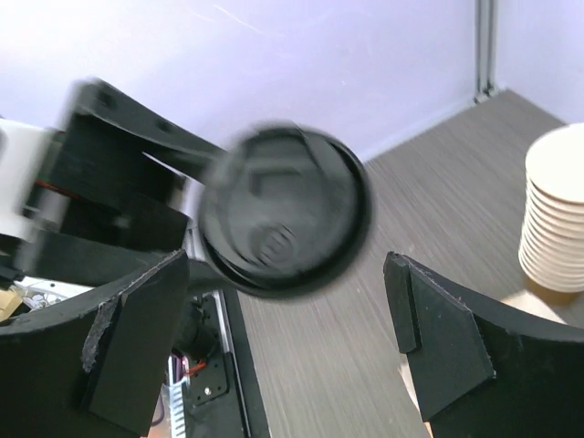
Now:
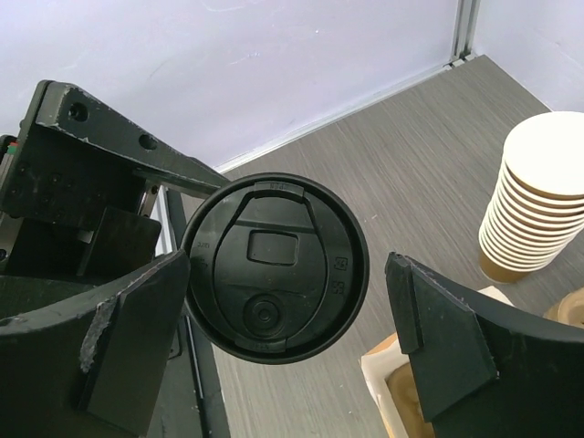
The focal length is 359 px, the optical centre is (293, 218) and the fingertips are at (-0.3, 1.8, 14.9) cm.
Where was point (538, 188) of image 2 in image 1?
[567, 199]
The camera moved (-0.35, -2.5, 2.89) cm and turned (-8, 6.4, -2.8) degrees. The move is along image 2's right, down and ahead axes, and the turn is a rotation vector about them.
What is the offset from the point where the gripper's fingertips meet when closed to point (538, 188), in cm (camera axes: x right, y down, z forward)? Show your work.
In image 1: (567, 199)
Lens distortion: small
With the camera's turn undone = (567, 199) rotated by (8, -6.4, 2.8) degrees = (513, 163)
Disparity in x = 513 - 538 = -25 px
Pixels from centre = 513 - 293 = 220 px
Depth = (focal length × move right - pixels from centre × move ahead) / disparity = (359 × (-0.35) - 220 × 2.89) / (-25) = (-125.65 - 635.8) / (-25) = -761.45 / (-25) = 30.5 cm
Right of the camera ≈ 21.2 cm
Down from the camera ≈ -2.6 cm
Offset = (right, down, depth) - fingertips = (21.2, -2.6, 30.5) - (-0.3, 1.8, 14.9) = (21.5, -4.4, 15.6) cm
Between the fingers? no
